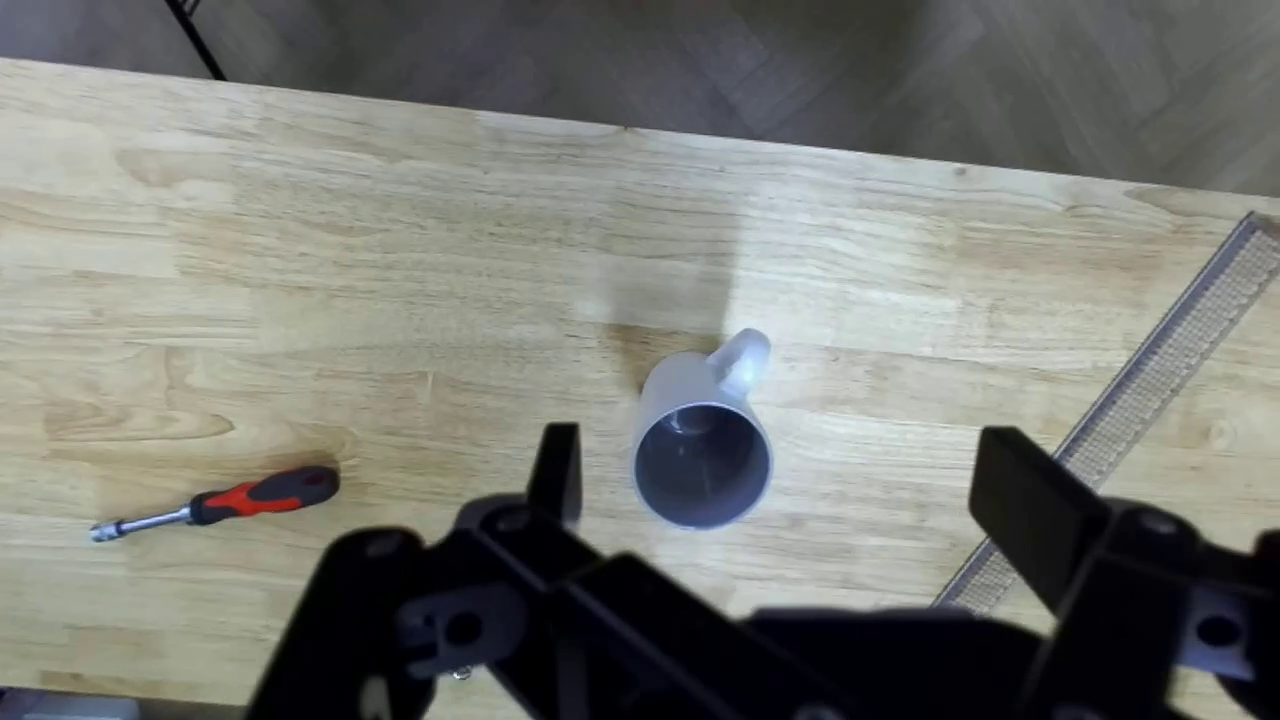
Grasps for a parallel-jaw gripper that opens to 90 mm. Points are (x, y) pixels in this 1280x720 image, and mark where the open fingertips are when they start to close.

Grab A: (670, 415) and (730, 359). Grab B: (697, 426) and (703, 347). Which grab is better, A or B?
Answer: B

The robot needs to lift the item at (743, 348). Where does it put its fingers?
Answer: [[623, 418], [769, 410]]

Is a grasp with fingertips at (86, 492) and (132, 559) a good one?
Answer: No

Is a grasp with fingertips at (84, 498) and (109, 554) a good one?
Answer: No

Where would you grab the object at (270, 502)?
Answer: [[206, 476], [227, 524]]

